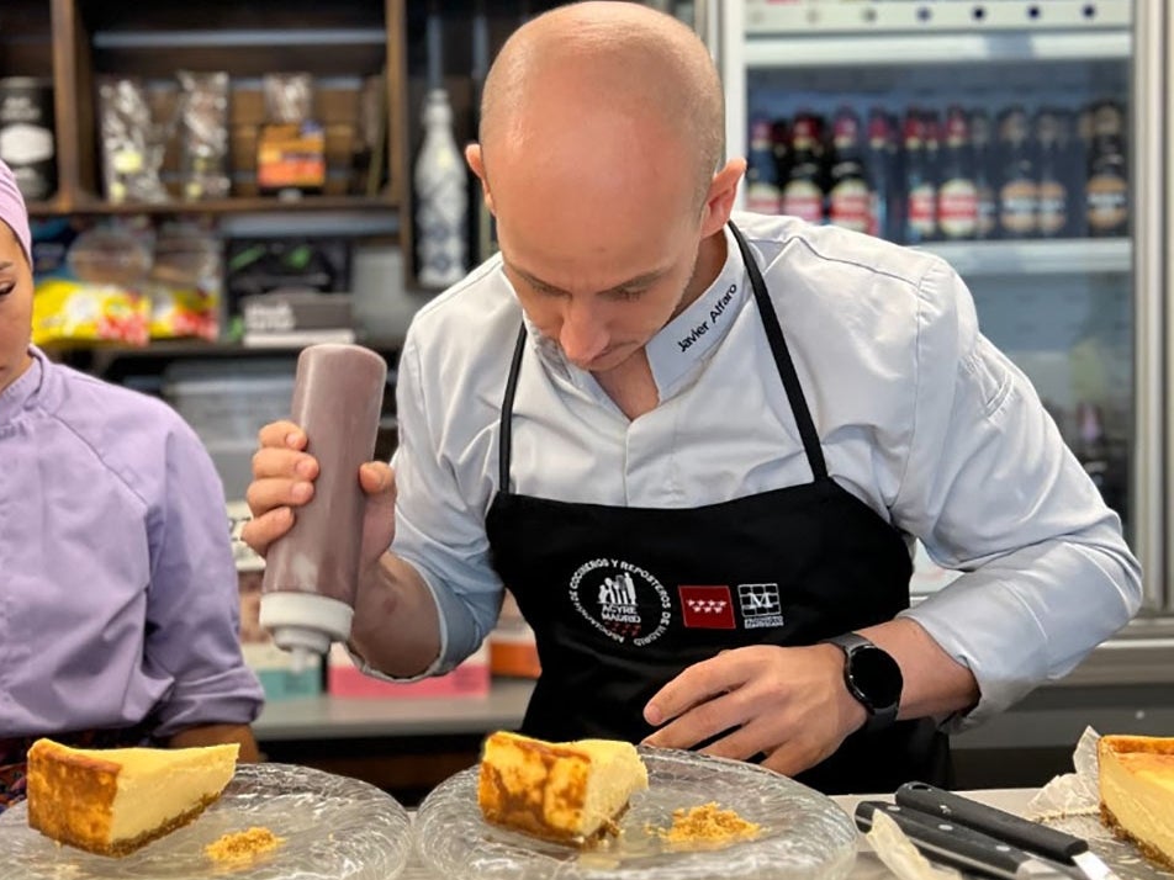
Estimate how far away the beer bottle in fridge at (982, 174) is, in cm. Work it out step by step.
Opposite edges: (981, 109), (980, 238)
Real span ≈ 28.8 cm
Apparent span = √((981 − 980)² + (238 − 109)²) = 129 px
Focal length ≈ 1500 px
Depth = focal length × real span / apparent span = 1500 × 28.8 / 129 = 334.9 cm
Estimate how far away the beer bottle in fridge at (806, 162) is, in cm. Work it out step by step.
Opposite edges: (804, 113), (804, 220)
Real span ≈ 23.4 cm
Apparent span = 220 − 113 = 107 px
Depth = focal length × real span / apparent span = 1500 × 23.4 / 107 = 328.0 cm
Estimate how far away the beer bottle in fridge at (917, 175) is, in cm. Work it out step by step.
Opposite edges: (919, 109), (922, 242)
Real span ≈ 29.5 cm
Apparent span = √((922 − 919)² + (242 − 109)²) = 133 px
Depth = focal length × real span / apparent span = 1500 × 29.5 / 133 = 332.7 cm
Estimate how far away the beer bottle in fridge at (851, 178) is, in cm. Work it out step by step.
Opposite edges: (851, 112), (851, 229)
Real span ≈ 25.7 cm
Apparent span = 229 − 112 = 117 px
Depth = focal length × real span / apparent span = 1500 × 25.7 / 117 = 329.5 cm
